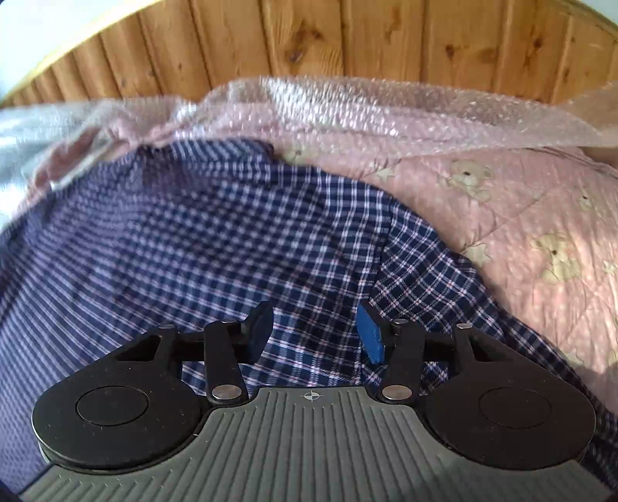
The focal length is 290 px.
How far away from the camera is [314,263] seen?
20.6cm

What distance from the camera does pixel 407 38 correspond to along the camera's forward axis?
8.95 inches

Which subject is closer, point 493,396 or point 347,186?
point 493,396

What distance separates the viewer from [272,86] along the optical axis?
0.964 ft

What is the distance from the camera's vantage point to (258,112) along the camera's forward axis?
305 mm

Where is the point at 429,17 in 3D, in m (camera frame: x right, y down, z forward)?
(0.115, -0.240, 0.203)

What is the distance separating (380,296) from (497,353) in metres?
0.123

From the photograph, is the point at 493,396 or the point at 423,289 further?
the point at 423,289

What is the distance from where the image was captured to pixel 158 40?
0.249 m

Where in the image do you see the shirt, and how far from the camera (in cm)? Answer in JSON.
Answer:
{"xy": [216, 239], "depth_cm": 21.6}

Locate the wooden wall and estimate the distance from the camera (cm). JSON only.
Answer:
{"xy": [348, 39], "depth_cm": 24.2}

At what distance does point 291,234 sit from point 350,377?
0.375 feet

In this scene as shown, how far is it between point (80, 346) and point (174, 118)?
299mm

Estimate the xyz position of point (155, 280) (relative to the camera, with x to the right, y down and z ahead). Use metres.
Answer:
(-0.125, 0.021, 0.200)

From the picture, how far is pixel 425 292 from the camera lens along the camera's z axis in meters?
0.189

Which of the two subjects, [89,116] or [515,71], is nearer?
[515,71]

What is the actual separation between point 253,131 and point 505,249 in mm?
287

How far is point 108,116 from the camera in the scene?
0.320 meters

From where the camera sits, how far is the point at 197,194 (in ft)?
0.789
